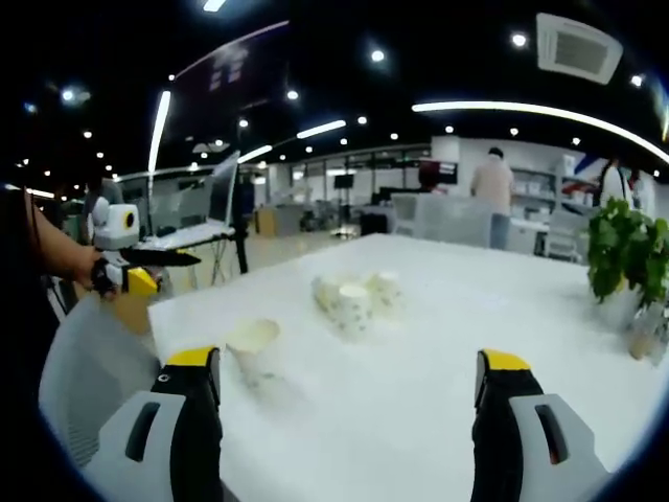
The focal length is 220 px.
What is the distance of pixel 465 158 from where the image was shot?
419.8cm

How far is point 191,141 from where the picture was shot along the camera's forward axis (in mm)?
3799

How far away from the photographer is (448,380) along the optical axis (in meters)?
0.25

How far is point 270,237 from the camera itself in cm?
526.2

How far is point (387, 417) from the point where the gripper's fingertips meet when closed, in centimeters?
15.9

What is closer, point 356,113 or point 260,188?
point 356,113

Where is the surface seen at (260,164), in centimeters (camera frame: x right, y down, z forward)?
(-219.6, -234.4, 515.8)

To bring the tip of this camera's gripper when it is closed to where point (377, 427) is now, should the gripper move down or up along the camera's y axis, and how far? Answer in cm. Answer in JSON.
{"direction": "down", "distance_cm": 13.7}

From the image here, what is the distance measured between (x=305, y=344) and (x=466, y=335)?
28.9cm

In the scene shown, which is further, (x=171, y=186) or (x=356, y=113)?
(x=171, y=186)

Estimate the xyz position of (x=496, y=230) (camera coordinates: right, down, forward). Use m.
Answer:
(1.557, -0.248, 1.900)

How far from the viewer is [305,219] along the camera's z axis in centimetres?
555.6

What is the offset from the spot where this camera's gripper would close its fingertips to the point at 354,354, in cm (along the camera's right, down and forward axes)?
(0.4, 10.1, 19.7)

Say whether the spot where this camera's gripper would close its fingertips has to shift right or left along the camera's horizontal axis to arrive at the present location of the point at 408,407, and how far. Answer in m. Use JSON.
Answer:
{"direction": "right", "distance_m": 0.065}

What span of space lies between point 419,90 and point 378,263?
3520 mm

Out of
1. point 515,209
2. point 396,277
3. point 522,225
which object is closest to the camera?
point 396,277

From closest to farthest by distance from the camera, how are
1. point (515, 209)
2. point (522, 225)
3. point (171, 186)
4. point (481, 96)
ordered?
point (522, 225) → point (481, 96) → point (515, 209) → point (171, 186)

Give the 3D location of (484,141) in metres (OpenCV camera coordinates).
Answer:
(3.148, -2.551, 3.808)

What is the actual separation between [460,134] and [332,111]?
295.0 centimetres

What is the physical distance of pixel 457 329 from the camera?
36.5 cm

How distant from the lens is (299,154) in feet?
17.23

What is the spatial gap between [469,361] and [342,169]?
18.528ft

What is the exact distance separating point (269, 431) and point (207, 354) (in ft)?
0.57

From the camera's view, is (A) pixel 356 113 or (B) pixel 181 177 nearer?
(A) pixel 356 113

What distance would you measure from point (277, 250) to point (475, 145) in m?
4.89

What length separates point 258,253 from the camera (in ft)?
13.00

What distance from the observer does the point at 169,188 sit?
4.31 meters
